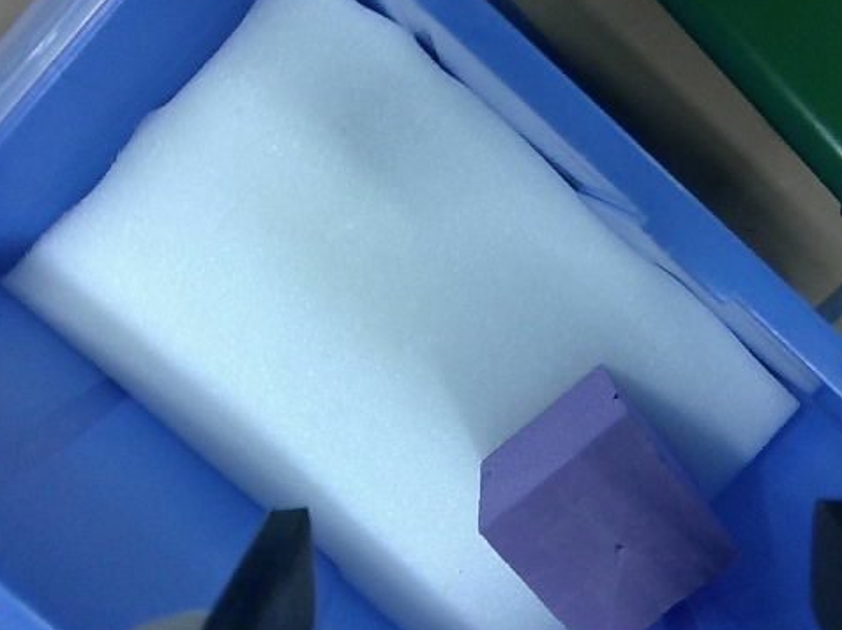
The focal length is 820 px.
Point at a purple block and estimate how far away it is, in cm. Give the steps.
Pixel: (590, 507)
Endpoints: (524, 427), (669, 608)
Span in the image = sqrt((669 - 524)^2 + (608 - 427)^2) = 232 px
True span ≈ 7.8 cm
Depth = focal length * true span / span in the image = 820 * 7.8 / 232 = 27.6 cm
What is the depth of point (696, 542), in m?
0.253
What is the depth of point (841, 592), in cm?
12.9
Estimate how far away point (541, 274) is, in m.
0.309
